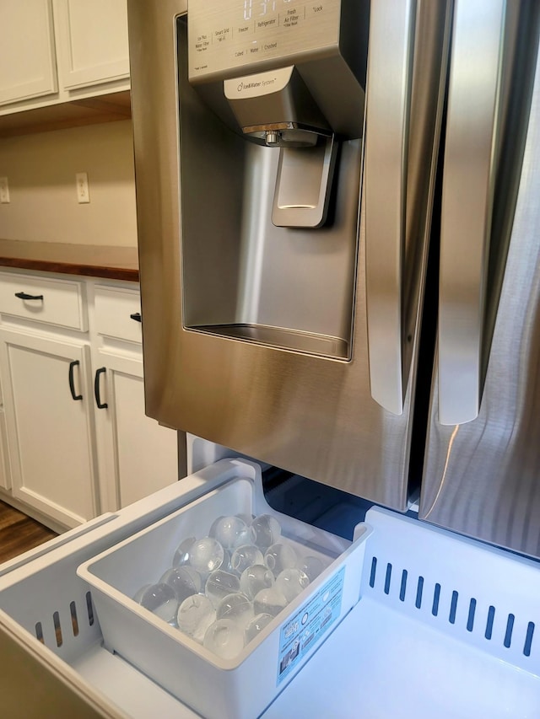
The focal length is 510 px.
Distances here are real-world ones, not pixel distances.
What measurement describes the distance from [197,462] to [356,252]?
18.5 inches

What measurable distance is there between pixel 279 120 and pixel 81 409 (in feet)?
3.73

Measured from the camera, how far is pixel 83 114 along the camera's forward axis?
5.72ft

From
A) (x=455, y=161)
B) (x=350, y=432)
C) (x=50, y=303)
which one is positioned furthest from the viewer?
(x=50, y=303)

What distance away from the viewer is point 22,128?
2051mm

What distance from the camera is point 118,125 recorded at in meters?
1.82

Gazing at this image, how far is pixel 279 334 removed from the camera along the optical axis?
71 centimetres

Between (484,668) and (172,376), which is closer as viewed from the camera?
(484,668)

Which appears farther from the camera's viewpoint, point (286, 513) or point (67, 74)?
point (67, 74)

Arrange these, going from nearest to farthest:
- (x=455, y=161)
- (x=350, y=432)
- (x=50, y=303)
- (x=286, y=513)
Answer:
(x=455, y=161) → (x=350, y=432) → (x=286, y=513) → (x=50, y=303)

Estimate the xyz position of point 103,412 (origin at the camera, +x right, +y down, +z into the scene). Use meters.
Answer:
(-0.47, 0.15, 1.42)

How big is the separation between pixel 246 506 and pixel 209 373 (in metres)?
0.23

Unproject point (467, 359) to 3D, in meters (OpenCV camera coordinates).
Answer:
(0.17, 0.00, 0.44)

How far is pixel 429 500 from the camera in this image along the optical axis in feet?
1.70

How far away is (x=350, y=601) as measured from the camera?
675mm

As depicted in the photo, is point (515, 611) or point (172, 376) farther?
point (172, 376)

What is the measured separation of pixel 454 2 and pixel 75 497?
1577 mm

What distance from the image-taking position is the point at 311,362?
577 mm

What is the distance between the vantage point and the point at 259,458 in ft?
2.20

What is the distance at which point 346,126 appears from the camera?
61cm

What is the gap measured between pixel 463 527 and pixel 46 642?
49 cm

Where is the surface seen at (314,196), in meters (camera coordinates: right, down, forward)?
(0.06, -0.21, 0.65)

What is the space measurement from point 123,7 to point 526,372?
4.50 feet
